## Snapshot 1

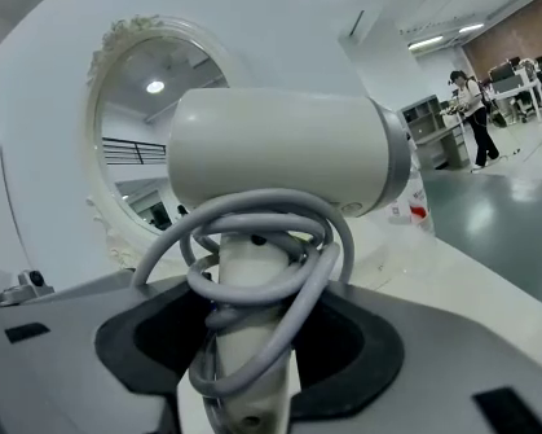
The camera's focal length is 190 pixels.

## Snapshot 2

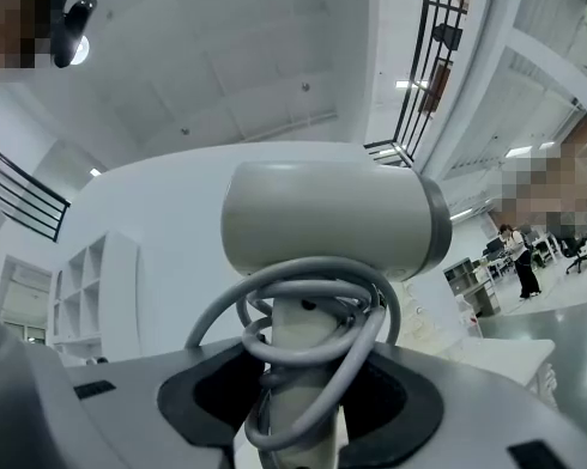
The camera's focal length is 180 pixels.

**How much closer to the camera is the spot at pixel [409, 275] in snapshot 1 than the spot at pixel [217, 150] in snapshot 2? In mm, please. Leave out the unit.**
1011

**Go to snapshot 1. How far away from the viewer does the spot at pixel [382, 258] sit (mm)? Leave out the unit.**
310

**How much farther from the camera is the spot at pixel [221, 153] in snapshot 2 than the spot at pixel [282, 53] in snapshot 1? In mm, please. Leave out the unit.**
951

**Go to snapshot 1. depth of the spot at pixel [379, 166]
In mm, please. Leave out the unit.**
91

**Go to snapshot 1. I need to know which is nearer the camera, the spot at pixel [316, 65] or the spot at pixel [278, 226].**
spot at pixel [278, 226]

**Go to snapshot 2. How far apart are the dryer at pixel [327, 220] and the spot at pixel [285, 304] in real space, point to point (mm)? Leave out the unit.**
49

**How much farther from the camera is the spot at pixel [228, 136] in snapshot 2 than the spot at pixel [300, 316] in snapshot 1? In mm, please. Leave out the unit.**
4194

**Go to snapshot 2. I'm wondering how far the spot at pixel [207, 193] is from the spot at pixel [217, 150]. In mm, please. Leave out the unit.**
442

